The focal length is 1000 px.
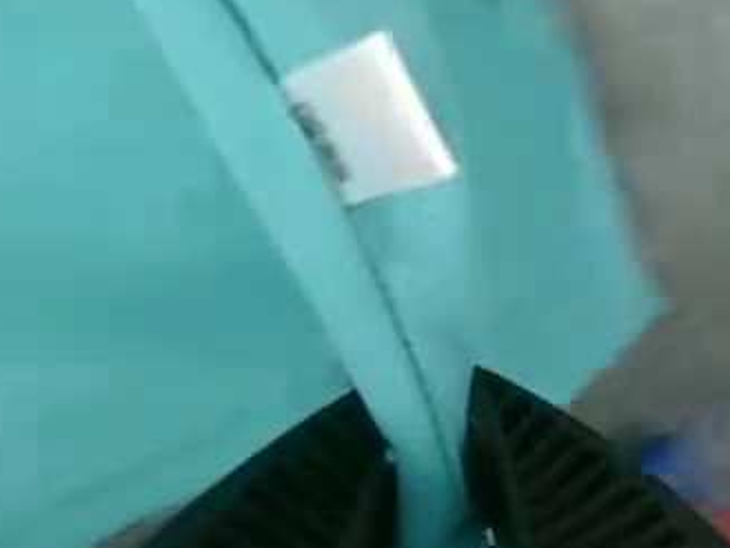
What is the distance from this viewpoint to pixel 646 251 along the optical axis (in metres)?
0.23

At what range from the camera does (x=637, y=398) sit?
0.24 meters

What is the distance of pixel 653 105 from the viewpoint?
21.0 cm

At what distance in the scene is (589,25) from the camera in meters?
0.20

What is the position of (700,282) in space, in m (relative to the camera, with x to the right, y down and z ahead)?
(0.079, 0.003, 0.234)

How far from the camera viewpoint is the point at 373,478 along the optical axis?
4.25 inches

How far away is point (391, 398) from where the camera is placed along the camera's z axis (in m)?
0.12

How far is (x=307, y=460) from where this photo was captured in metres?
0.11

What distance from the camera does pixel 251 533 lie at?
97 mm

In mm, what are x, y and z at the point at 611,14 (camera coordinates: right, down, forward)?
(50, -53, 197)

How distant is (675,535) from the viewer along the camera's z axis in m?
0.09

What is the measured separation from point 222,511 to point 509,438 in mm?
31

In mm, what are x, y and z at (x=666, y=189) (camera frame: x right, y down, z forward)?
(68, -19, 220)
